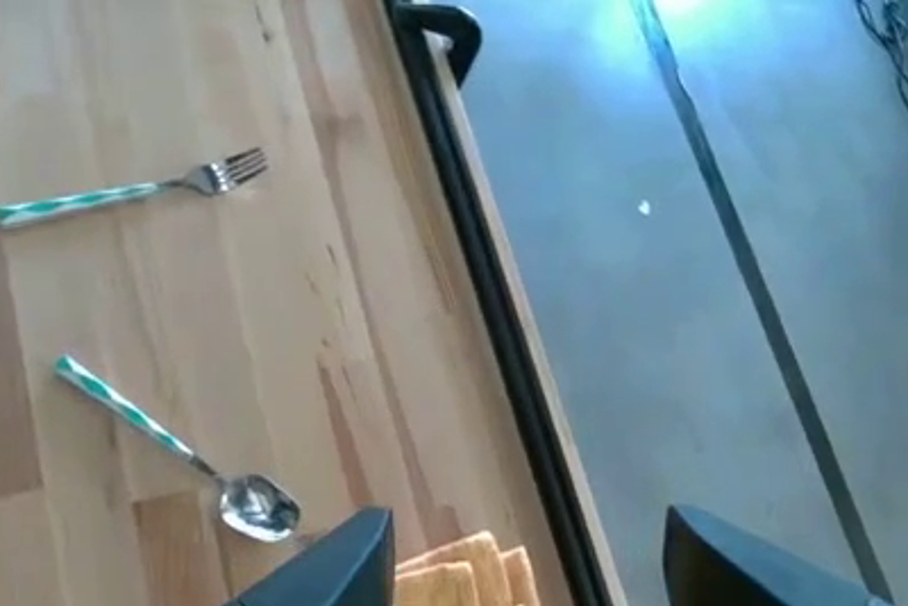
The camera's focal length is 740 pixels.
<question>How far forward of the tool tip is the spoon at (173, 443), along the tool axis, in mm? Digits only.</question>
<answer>330</answer>
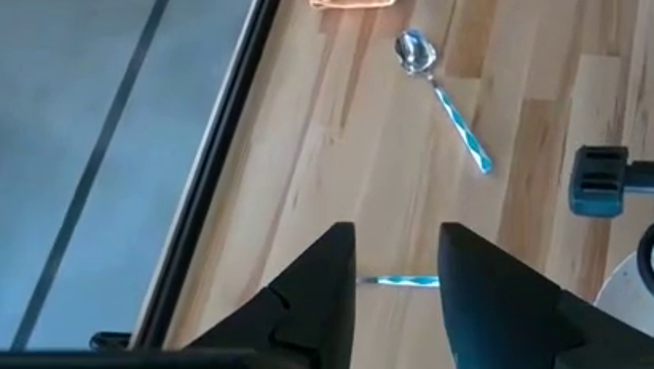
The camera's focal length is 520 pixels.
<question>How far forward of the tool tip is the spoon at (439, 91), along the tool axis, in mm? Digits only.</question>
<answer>416</answer>
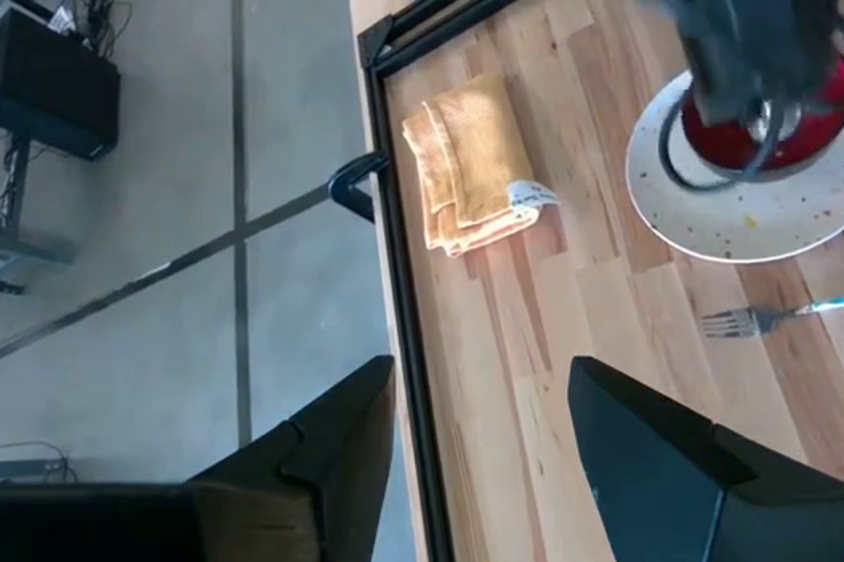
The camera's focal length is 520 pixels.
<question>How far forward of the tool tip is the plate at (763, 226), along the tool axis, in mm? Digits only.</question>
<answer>336</answer>
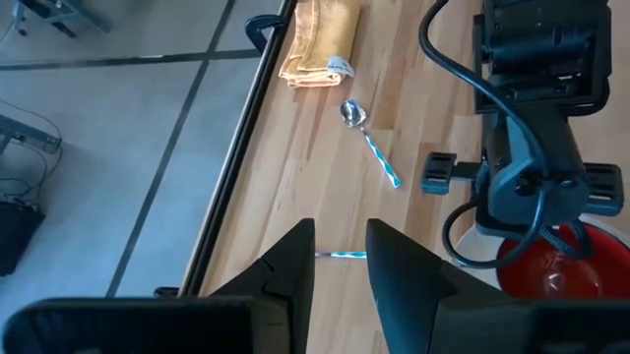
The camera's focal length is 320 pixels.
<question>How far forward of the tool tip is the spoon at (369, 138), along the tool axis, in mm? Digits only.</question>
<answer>414</answer>
